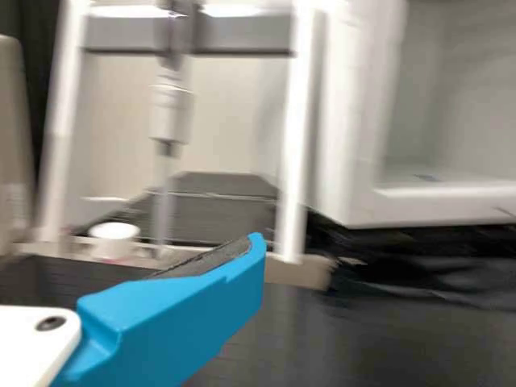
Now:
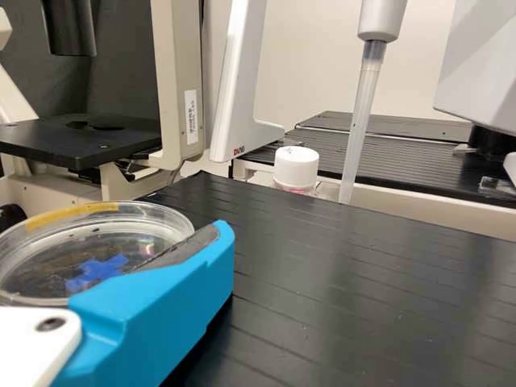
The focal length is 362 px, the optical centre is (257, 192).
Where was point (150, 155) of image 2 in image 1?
out of view
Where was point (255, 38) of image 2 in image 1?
[79, 136]
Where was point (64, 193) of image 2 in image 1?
out of view
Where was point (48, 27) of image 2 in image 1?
out of view
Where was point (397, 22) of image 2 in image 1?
[177, 128]
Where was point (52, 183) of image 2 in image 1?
out of view
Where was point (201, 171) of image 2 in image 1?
[30, 254]
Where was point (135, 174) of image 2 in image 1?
out of view
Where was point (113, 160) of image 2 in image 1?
out of view
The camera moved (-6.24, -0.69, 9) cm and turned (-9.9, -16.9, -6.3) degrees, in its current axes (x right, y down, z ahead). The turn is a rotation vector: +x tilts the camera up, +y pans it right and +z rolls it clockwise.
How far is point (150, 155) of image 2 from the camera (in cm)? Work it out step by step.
In image 1: out of view, so can't triangulate
Depth by eye ≈ 34.1 cm
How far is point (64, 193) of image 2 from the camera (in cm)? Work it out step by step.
In image 1: out of view, so can't triangulate
Depth by eye ≈ 35.3 cm
